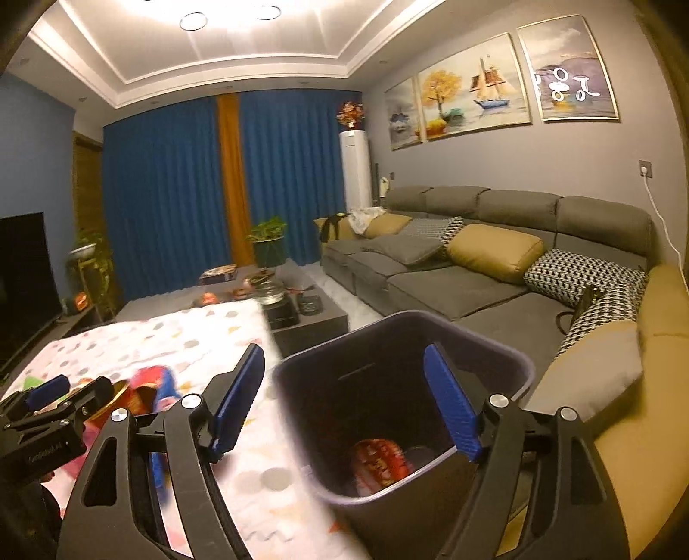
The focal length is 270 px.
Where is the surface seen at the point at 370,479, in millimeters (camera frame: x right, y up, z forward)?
(45, -311, 333)

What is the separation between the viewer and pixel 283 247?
141.7cm

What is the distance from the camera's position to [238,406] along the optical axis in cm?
8.1

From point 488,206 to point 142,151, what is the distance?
3.73 m

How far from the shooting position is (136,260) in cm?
262.0

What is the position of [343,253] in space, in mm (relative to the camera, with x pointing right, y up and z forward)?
(6, 233, 2229)

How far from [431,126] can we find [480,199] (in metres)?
1.03

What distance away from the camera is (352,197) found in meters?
3.27

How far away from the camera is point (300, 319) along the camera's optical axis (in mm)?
1071

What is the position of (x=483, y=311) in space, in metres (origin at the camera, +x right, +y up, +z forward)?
(0.588, -0.125, 1.000)

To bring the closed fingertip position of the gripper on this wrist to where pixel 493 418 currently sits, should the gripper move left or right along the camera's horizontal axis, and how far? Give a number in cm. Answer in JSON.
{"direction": "right", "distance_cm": 4.5}

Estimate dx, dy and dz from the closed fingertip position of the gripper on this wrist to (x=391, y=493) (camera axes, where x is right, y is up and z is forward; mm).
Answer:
(30, -101, 0)

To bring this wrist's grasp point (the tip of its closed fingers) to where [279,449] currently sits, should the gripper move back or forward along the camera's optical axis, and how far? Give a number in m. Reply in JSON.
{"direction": "forward", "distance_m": 0.108}

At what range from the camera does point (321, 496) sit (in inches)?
5.39

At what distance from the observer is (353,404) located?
0.37 metres

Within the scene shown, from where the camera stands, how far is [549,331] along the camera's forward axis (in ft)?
2.46

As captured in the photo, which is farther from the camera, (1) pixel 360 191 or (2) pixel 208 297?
(1) pixel 360 191

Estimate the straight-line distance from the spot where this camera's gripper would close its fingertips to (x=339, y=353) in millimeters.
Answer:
233

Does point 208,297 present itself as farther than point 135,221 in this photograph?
No

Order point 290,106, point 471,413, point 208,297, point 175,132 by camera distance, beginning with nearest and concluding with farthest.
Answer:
point 471,413
point 208,297
point 175,132
point 290,106

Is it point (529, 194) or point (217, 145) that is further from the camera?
point (217, 145)

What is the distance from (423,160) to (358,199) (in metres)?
1.03

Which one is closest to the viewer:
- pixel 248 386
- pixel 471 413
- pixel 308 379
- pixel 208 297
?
pixel 471 413

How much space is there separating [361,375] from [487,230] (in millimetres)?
1491

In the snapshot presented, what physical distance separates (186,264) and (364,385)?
323.5 centimetres

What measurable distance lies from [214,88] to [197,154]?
86.3 cm

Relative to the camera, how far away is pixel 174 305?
2.46 meters
